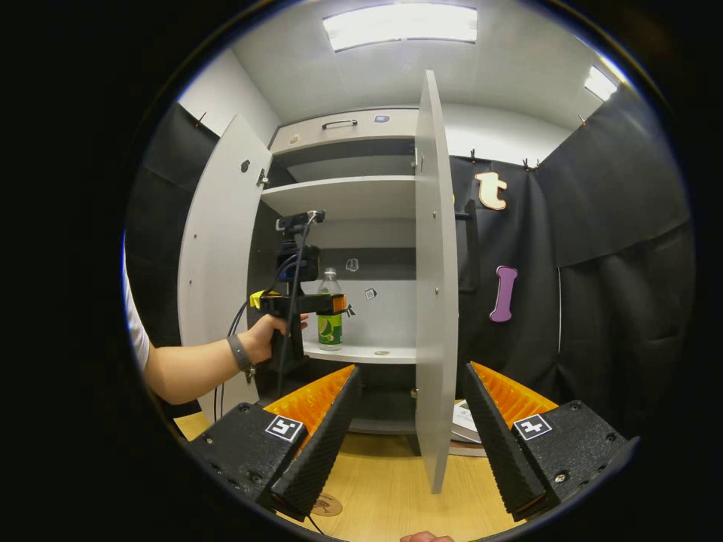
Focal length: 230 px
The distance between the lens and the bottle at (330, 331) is 57.1cm.
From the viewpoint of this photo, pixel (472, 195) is 96.9cm away.
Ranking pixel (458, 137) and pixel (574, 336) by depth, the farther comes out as pixel (458, 137).
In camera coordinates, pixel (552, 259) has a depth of 85.6cm.
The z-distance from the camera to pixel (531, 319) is 84.8cm.
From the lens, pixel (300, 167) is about 67.5cm away.
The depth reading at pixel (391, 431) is 39.1cm.
